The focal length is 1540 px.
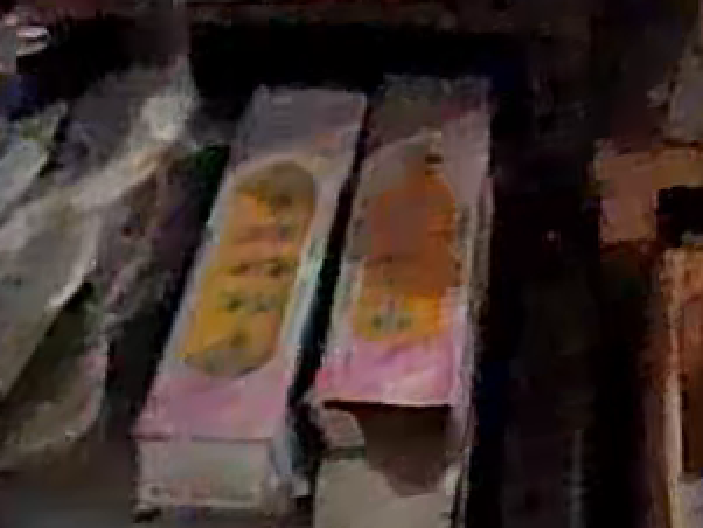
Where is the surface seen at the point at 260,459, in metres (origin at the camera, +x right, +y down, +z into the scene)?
(-0.036, 0.078, 0.620)

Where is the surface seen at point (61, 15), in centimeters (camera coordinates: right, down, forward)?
(-12.9, -11.2, 71.7)

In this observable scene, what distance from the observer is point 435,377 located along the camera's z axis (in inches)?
24.33

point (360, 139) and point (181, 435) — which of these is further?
point (360, 139)

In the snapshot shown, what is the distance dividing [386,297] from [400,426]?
0.06 meters

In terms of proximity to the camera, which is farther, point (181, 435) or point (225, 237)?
point (225, 237)

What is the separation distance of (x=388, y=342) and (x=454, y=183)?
4.13 inches

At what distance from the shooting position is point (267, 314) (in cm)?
65.9

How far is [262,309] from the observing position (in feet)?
2.17

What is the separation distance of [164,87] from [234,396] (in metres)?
0.15

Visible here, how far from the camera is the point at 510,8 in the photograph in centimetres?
74.3

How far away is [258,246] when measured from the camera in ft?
2.25

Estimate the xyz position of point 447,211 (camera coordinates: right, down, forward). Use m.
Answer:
(0.043, -0.024, 0.694)

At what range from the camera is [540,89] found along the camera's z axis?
2.477 ft

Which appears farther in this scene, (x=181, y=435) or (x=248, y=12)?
(x=248, y=12)

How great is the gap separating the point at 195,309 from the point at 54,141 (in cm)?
9.7

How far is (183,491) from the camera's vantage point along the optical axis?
61.7 centimetres

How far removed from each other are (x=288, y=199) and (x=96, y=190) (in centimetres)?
8.7

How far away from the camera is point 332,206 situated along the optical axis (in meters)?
0.70

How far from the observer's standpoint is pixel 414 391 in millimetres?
615

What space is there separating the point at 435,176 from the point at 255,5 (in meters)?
0.12
